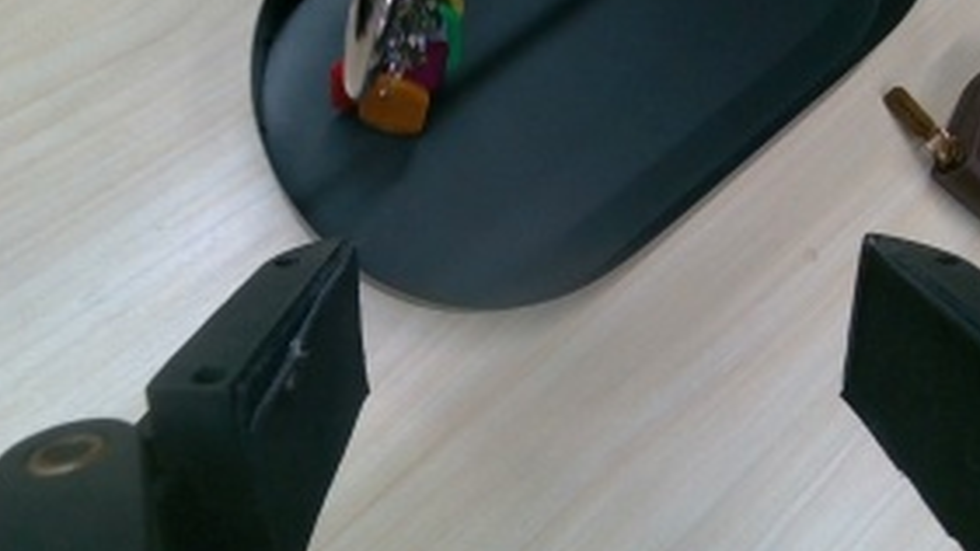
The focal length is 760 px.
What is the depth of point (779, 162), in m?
0.309
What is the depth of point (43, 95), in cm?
24.7
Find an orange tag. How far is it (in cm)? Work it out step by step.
Location: (402, 113)
Endpoints: (361, 98), (426, 111)
Size in the image = sqrt((426 - 361)^2 + (111 - 98)^2) = 66 px
Physical size: about 2.2 cm
Distance = focal length * physical size / size in the image = 760 * 2.2 / 66 = 25.3 cm
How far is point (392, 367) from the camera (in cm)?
26.0
